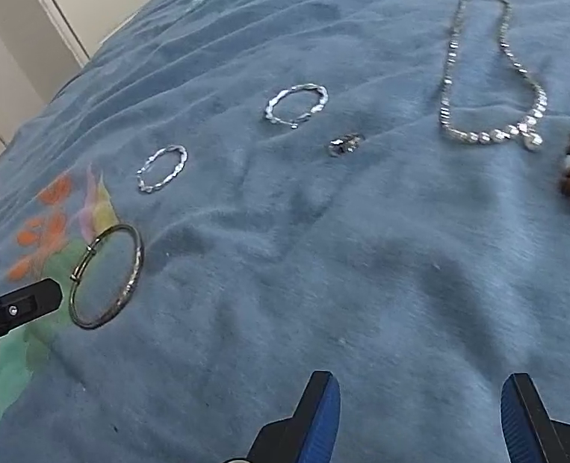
What's the camera depth reading for the point at <299, 243>?
1) 7.2 centimetres 2) 12.1 centimetres 3) 20.6 centimetres
3
Checking: how far is the point at <447, 250> from my camera right now?
1) 16.2 centimetres 2) 7.6 centimetres 3) 74.8 centimetres 4) 34.8 centimetres
1
the camera and the point at <170, 131> more than 50 centimetres apart?
1) No 2) Yes
1
Can you estimate how far the point at <170, 131> is from the point at <539, 343>?
1) 19.0 centimetres 2) 28.3 centimetres
2
